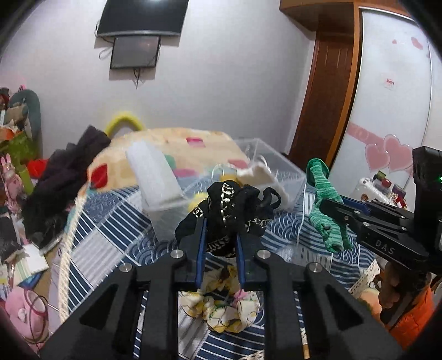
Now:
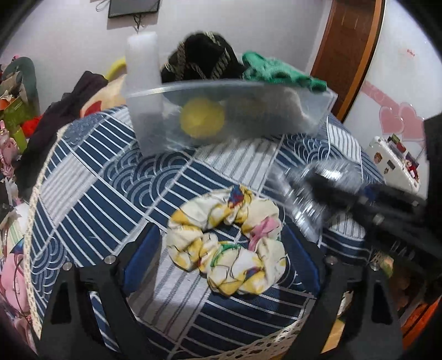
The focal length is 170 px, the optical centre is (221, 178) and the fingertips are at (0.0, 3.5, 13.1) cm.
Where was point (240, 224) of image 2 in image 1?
[227, 290]
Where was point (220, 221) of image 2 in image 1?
[214, 289]
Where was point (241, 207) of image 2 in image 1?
[228, 280]
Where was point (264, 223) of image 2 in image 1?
[239, 292]
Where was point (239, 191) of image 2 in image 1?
[226, 271]
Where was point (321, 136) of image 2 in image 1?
[297, 209]
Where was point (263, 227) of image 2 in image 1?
[239, 294]
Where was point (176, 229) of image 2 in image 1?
[187, 296]
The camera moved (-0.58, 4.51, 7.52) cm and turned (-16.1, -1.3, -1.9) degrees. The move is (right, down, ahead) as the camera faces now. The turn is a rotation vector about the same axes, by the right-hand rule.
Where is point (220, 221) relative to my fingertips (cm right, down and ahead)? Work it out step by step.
Match in image 1: (214, 289)
Lens distortion: too large to triangulate
Depth by eye ≈ 12.2 cm
Right of the camera = (x - centre x) · depth / focal length = (220 - 221) · 12.2 / 170 = -0.1 cm
Down from the camera = (y - centre y) · depth / focal length = (221 - 178) · 12.2 / 170 = 3.1 cm
From the fingertips = (right, down, depth) - fingertips = (-0.1, 3.1, 12.2) - (0.0, 3.5, 13.1) = (-0.1, -0.4, -0.9) cm
If I closed now, would that point be between the fingertips? yes
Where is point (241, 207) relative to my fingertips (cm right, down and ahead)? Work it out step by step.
Match in image 1: (228, 280)
Lens distortion: too large to triangulate
Depth by eye ≈ 12.4 cm
Right of the camera = (x - centre x) · depth / focal length = (241 - 221) · 12.4 / 170 = 1.5 cm
Down from the camera = (y - centre y) · depth / focal length = (207 - 178) · 12.4 / 170 = 2.1 cm
From the fingertips = (right, down, depth) - fingertips = (1.5, 2.1, 12.4) - (0.0, 3.5, 13.1) = (1.5, -1.4, -0.7) cm
If I closed now, would that point be between the fingertips? maybe
